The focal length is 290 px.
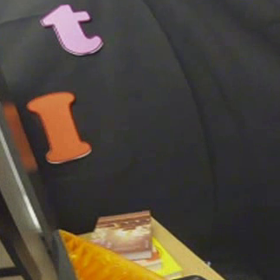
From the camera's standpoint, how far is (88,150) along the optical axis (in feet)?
3.350

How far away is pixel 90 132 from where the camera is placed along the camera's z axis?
101.2cm

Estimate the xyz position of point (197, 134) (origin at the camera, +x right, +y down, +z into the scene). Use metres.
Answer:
(0.242, -0.021, 1.139)

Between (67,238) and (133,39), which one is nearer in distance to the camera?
(67,238)

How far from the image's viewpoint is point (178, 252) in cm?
78.0

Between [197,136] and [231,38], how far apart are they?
45.6 cm

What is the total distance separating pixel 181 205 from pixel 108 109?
561 millimetres

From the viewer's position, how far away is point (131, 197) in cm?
108.8

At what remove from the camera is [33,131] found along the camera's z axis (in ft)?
3.093

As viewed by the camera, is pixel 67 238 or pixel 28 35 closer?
pixel 67 238

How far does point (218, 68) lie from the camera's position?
99.4cm

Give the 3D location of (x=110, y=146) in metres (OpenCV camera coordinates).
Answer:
(-0.111, 0.029, 1.039)

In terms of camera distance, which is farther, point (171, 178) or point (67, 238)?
point (171, 178)

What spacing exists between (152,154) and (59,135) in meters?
0.370

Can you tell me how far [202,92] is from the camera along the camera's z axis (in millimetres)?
1104

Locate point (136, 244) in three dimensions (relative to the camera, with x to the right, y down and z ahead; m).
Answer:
(0.014, 0.338, 0.759)

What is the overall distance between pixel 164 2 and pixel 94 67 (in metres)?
0.432

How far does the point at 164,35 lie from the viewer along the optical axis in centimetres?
104.7

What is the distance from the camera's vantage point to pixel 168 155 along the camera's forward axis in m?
1.114

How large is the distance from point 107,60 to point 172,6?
14.89 inches

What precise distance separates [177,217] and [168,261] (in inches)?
17.66
